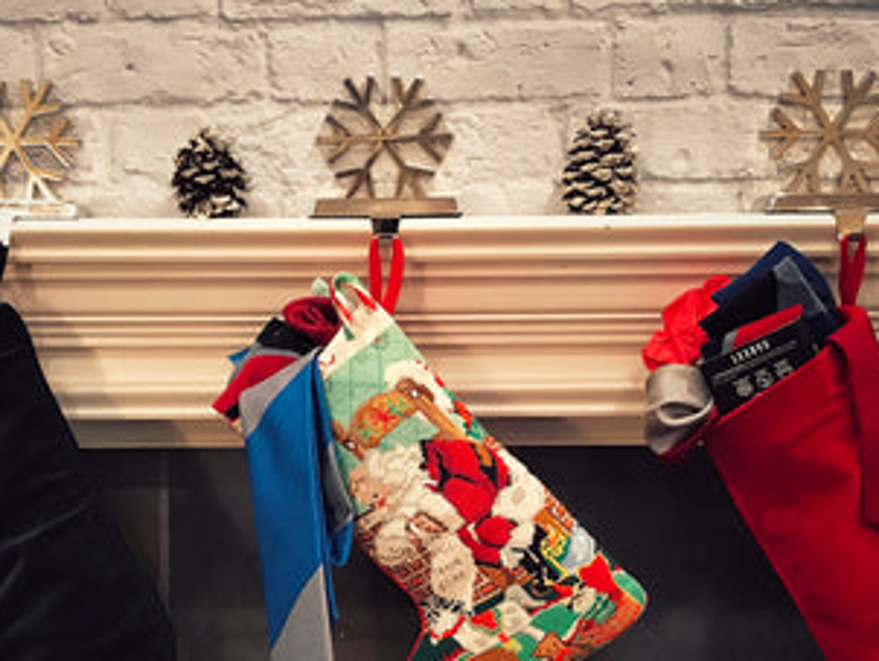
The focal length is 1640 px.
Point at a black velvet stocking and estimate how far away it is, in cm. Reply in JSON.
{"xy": [16, 580], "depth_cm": 125.0}
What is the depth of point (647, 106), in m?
1.38
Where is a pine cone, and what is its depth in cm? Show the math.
Position in the image: (601, 167)
Edges: (595, 211), (606, 112)
Span in pixels = sqrt((606 - 595)^2 + (211 - 112)^2) = 100 px
Actual span: about 8.0 cm
Distance = focal length * actual span / span in pixels = 1640 * 8.0 / 100 = 131.2 cm
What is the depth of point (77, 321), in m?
1.30
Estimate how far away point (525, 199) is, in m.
1.39
